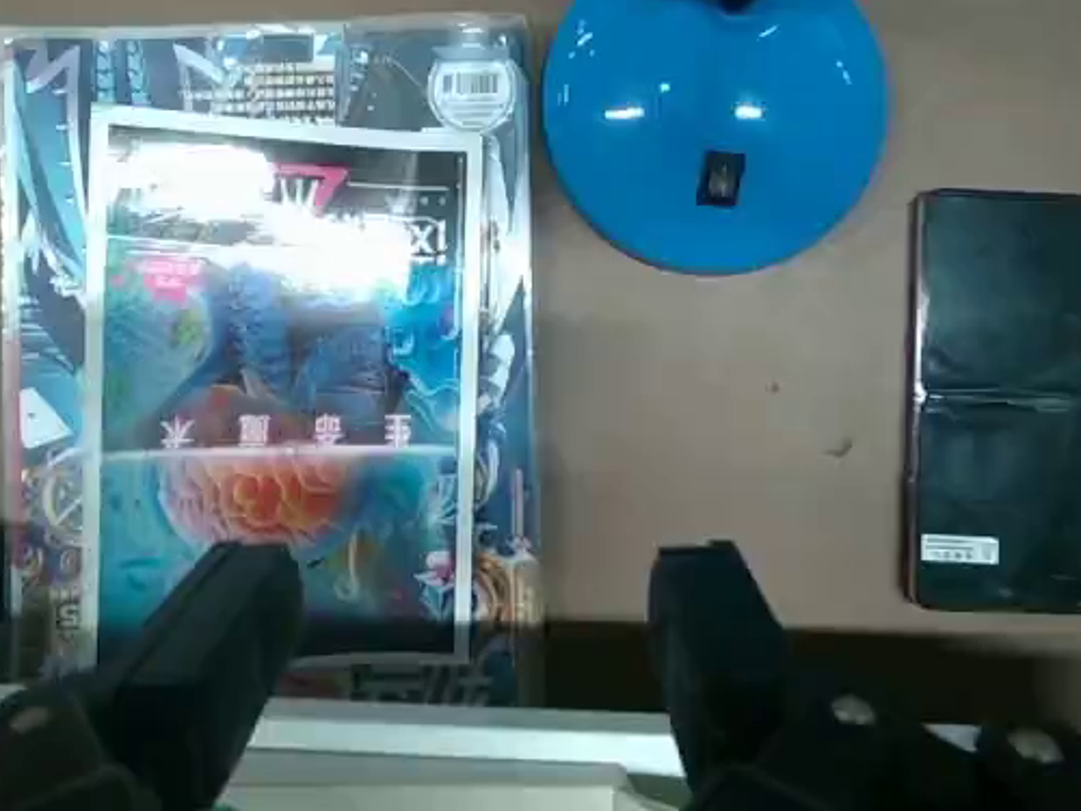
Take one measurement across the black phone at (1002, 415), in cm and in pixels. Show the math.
True span ≈ 16.7 cm
Edges: (1000, 610), (1005, 192)
Span in the image = √((1005 - 1000)² + (610 - 192)²) = 418 px
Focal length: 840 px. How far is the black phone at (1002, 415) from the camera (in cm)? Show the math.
Distance = focal length × true span / span in the image = 840 × 16.7 / 418 = 33.6 cm
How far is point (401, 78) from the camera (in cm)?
33.6
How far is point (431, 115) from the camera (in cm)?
33.6
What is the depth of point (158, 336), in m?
0.30
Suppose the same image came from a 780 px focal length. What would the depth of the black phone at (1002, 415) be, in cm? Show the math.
Distance = focal length × true span / span in the image = 780 × 16.7 / 418 = 31.2 cm
